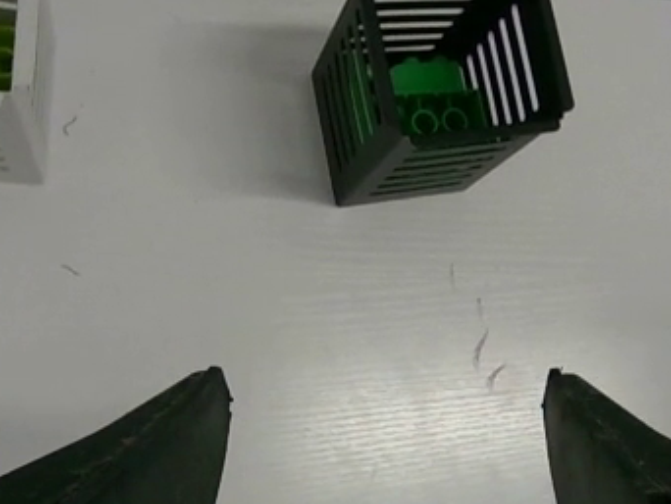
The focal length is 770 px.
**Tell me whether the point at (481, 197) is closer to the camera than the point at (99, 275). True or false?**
false

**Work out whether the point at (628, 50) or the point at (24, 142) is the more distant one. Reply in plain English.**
The point at (628, 50) is more distant.

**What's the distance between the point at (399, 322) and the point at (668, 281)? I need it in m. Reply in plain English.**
The distance is about 0.172 metres.

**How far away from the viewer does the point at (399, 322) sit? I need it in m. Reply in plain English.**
It's 0.395 metres away.

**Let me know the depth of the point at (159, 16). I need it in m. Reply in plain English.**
The point at (159, 16) sits about 0.401 metres away.

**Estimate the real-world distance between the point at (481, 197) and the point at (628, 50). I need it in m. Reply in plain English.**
I'd say 0.147 metres.

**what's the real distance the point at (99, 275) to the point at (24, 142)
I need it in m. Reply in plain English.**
Close to 0.076 metres.

